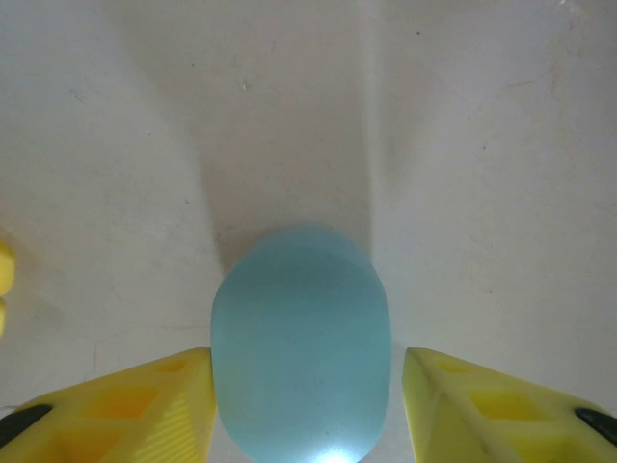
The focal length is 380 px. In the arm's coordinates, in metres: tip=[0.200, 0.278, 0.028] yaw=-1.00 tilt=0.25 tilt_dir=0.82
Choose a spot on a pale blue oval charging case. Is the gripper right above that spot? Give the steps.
Pale blue oval charging case: pixel (301, 347)
Where the gripper would land: (312, 367)
Error right in the image ≈ -0.002 m
Error up in the image ≈ 0.011 m
Image right, in the arm's axes = (cos(yaw), sin(yaw)) = (cos(-1.00), sin(-1.00)) = (0.540, -0.841)
Image up, in the arm's axes = (-sin(yaw), cos(yaw)) = (0.841, 0.540)
Move = error right × image right + error up × image up = -0.002 × (0.540, -0.841) + 0.011 × (0.841, 0.540) = (0.008, 0.008) m
New position = tip + move = (0.200, 0.278) + (0.008, 0.008) = (0.208, 0.286) m
Length of the move = √(0.008² + 0.008²) = 0.011 m
Lined up (within 0.02 m)? 0.011 < 0.02, so yes
